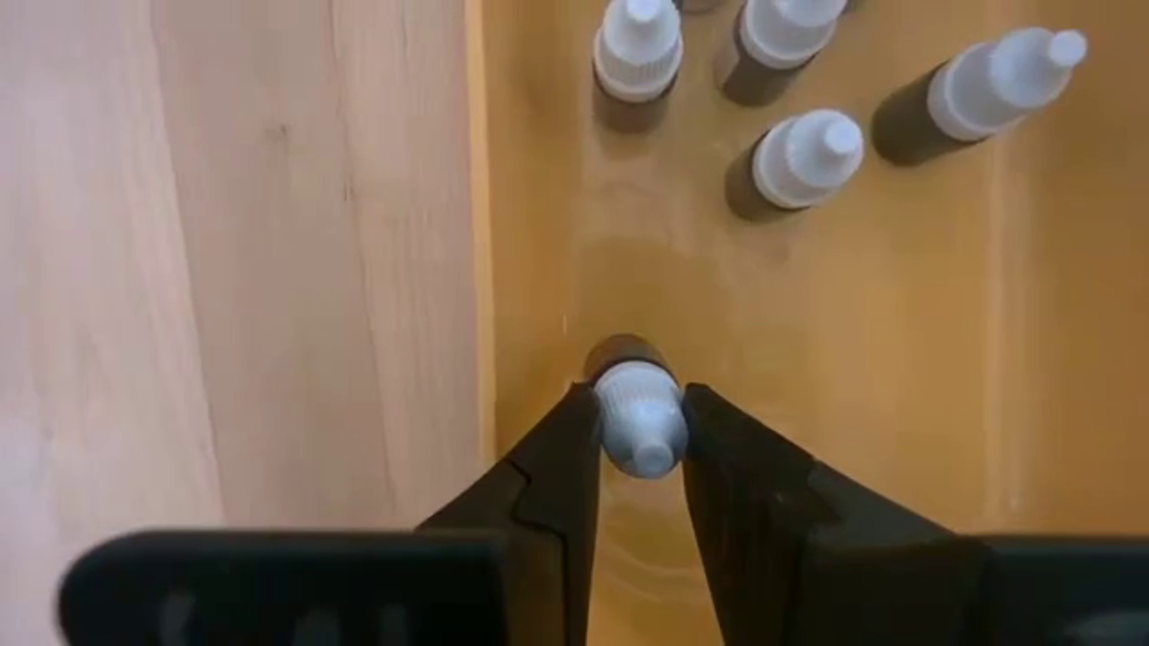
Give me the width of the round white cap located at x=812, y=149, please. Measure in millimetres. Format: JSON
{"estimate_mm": 21}
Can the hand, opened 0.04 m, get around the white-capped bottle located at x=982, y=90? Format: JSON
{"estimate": true}
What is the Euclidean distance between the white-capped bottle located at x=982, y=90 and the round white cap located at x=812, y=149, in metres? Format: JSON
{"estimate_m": 0.036}
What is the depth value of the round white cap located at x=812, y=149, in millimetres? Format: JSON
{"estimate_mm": 105}
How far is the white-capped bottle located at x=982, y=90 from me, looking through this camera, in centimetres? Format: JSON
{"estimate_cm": 10.8}
